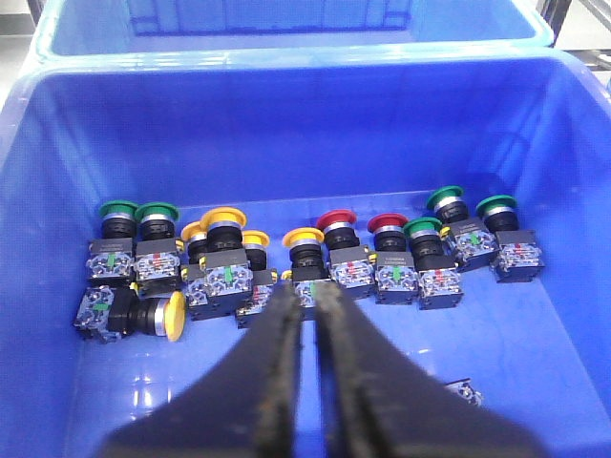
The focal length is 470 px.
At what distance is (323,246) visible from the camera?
42.9 centimetres

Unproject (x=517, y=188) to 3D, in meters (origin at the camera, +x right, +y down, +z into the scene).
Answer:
(0.204, -0.019, 0.454)

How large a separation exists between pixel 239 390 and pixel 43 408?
29.3 cm

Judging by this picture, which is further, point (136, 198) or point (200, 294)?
point (136, 198)

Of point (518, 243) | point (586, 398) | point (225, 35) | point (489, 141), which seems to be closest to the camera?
point (586, 398)

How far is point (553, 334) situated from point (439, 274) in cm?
10.8

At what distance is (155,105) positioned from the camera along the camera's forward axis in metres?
0.363

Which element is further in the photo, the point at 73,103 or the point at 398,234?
the point at 398,234

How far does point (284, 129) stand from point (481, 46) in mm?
176

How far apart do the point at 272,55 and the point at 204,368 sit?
0.249 meters

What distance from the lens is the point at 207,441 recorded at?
0.182ft

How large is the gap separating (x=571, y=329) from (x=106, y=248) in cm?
39.3

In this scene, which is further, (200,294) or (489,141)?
(489,141)

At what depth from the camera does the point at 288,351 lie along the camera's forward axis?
0.291 ft

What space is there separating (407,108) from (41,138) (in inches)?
11.15

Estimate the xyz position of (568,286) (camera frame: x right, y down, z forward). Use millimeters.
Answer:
(218, 66, 393)

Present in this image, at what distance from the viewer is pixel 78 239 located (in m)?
0.380

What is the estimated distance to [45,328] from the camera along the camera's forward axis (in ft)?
1.021

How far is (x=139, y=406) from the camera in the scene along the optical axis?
1.135 ft

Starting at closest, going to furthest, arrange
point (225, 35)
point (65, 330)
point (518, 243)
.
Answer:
point (65, 330) < point (518, 243) < point (225, 35)

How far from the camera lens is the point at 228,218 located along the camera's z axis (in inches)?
15.23

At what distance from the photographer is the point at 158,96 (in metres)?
0.358

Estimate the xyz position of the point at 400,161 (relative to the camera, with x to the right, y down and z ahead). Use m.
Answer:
(0.091, -0.045, 0.454)
